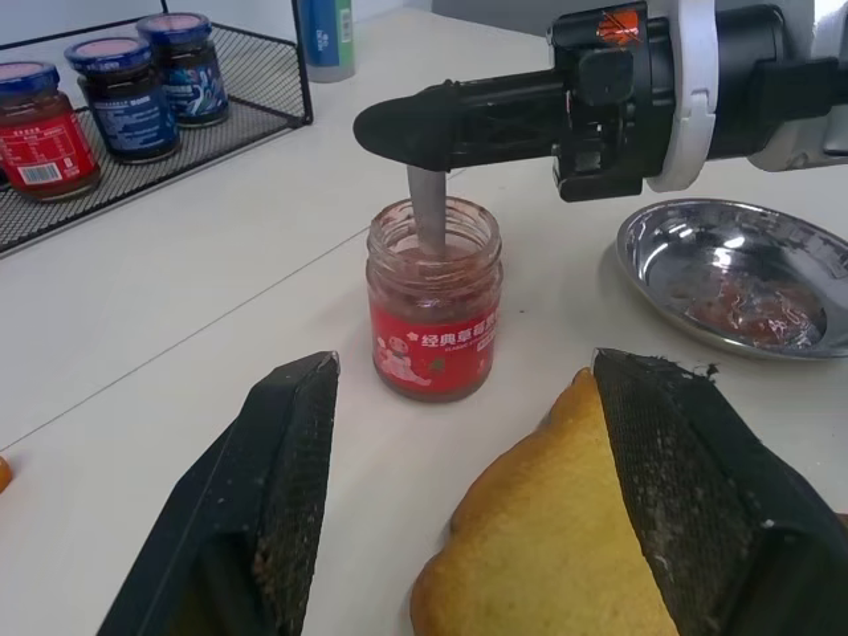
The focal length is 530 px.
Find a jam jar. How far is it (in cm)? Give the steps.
Pixel: (433, 304)
Endpoints: (370, 299), (498, 299)
Apparent size = 498 − 370 = 128 px
Actual size ≈ 5.2 cm
Depth = focal length × actual size / apparent size = 530 × 5.2 / 128 = 21.5 cm
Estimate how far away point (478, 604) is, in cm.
15.9
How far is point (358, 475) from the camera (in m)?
0.215
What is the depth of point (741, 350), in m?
0.254
